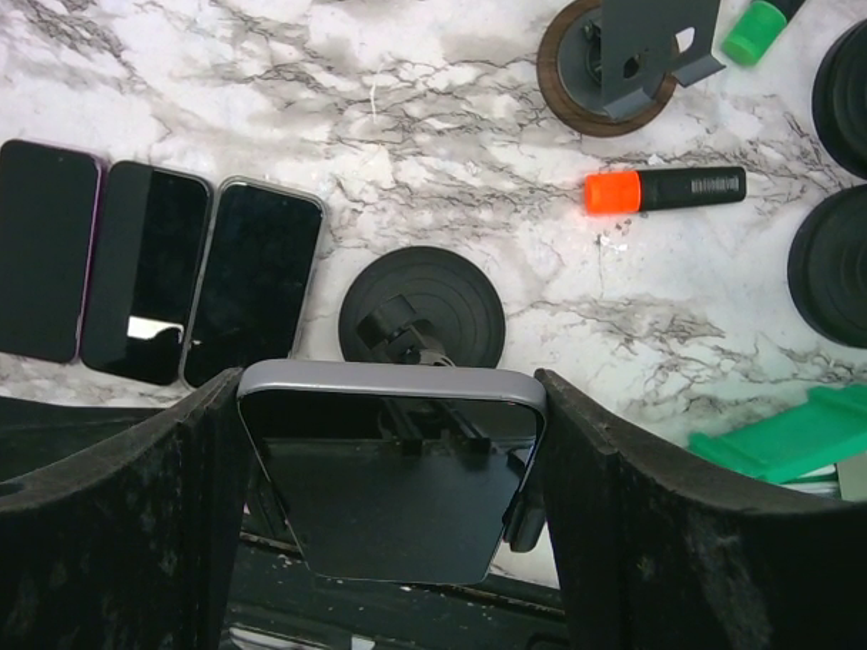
Between saying the brown disc at <583, 121> is on the photo's right and saying it is on the photo's left, which is the mistake, the second or the first?
Options: the second | the first
-> the second
In a horizontally flipped copy of this image, which side of the green marker at <760, 29> would the phone at <47, 186> be on, right or left?
Options: left | right
-> right
If paper is unrolled rightward across the image from beyond both, which of the orange-capped marker at <633, 190> or the phone at <47, 186> vanishes under it first?
Options: the orange-capped marker | the phone
-> the phone
Which side edge of the frame is the brown disc at <583, 121> farthest from: left or right?
Options: right | left
-> left
Hit the orange-capped marker at <633, 190> from its right side, as seen in the image: would it move toward the picture's middle?
Options: yes | no
-> yes
